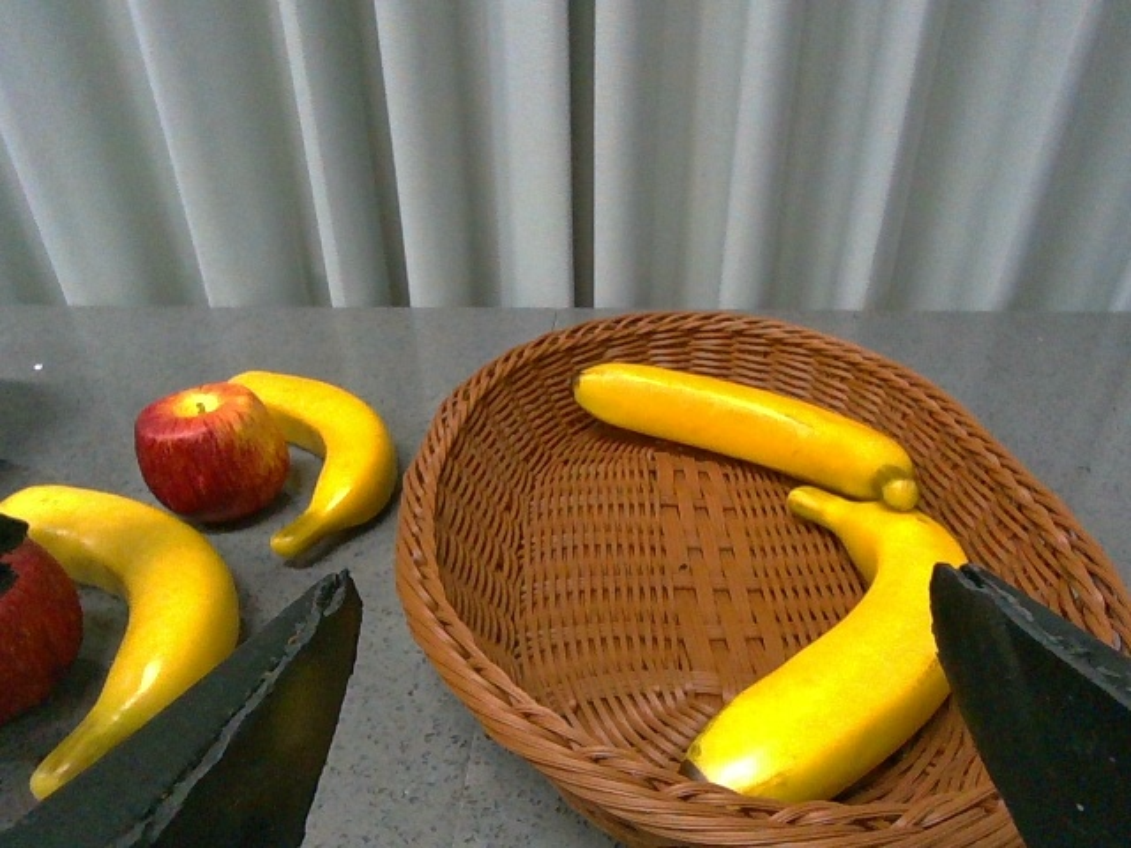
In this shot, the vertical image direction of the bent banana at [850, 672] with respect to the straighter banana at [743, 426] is down.
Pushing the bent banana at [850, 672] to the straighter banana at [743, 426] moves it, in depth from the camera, farther
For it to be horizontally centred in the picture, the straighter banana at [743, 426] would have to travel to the left.
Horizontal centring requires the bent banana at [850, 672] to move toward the left.
